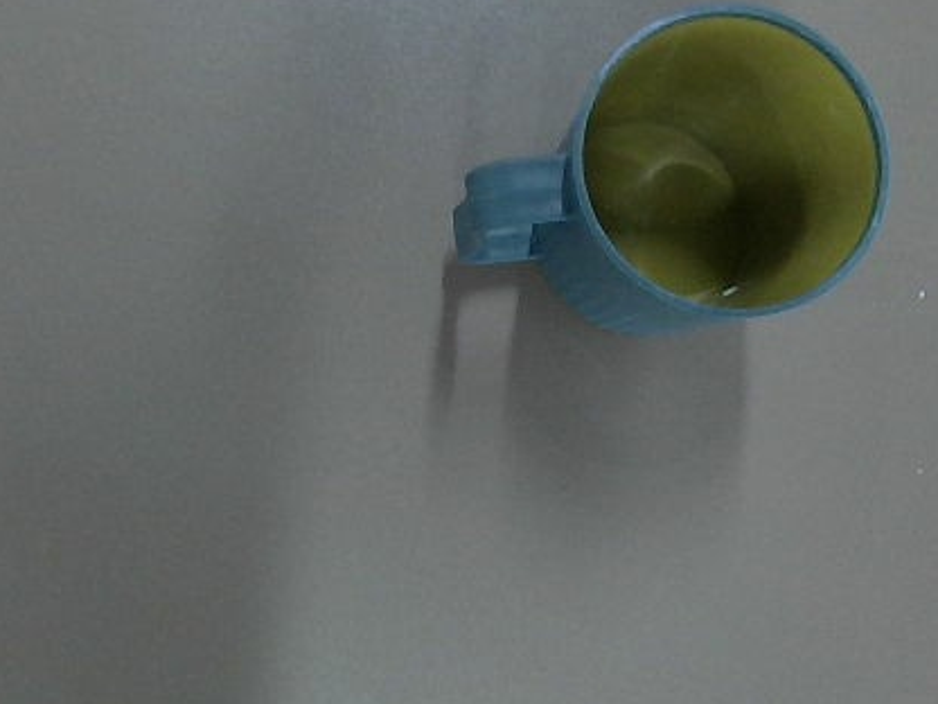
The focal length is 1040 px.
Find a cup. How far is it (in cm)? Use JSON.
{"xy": [715, 181], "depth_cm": 36.6}
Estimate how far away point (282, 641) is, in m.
0.346
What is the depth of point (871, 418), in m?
0.371
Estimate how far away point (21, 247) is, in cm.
34.7
